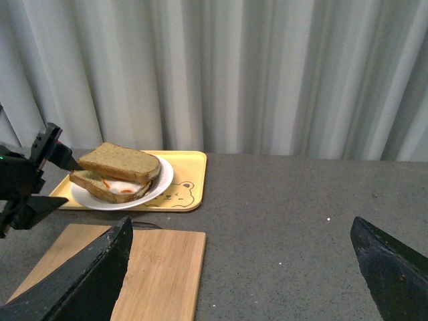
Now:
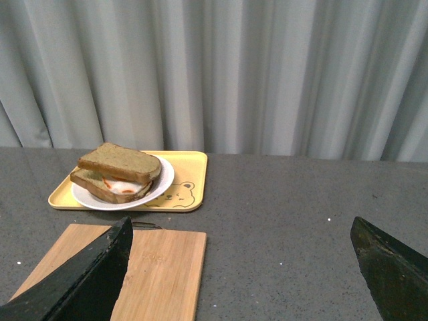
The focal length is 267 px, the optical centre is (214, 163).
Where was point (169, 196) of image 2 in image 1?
[168, 196]
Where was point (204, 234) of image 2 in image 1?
[203, 234]
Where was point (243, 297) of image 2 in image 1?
[242, 297]
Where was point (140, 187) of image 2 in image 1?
[139, 187]
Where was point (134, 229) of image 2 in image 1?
[134, 228]
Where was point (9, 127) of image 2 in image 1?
[8, 127]
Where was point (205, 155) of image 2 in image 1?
[204, 155]
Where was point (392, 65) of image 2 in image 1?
[392, 64]
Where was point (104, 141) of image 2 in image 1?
[103, 141]
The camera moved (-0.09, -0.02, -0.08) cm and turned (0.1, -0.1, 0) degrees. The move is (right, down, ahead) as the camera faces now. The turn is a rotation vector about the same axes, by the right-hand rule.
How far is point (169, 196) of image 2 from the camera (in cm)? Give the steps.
Match in image 1: (168, 196)
Lens distortion: small
Without the rotation = (168, 196) rotated by (-0.1, 0.1, 0) degrees = (168, 196)
Disparity in x = 168 - 169 = -1 px, too small to triangulate
Depth by eye ~ 55.1 cm
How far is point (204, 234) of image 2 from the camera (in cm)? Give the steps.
Match in image 1: (203, 234)
Lens distortion: small
Without the rotation = (203, 234) rotated by (-0.1, 0.1, 0) degrees = (203, 234)
Disparity in x = 203 - 204 = -1 px, too small to triangulate
Depth by eye ~ 44.2 cm
